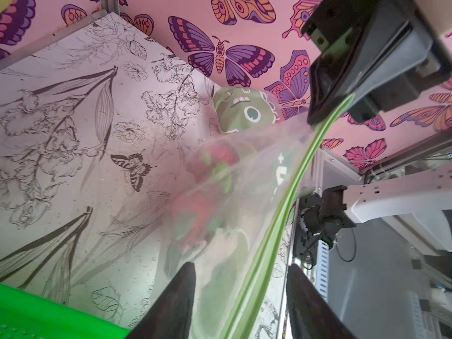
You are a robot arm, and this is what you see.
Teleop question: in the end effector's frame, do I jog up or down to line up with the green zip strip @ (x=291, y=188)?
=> Up.
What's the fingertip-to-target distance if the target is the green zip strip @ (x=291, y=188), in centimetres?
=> Approximately 5.2 cm.
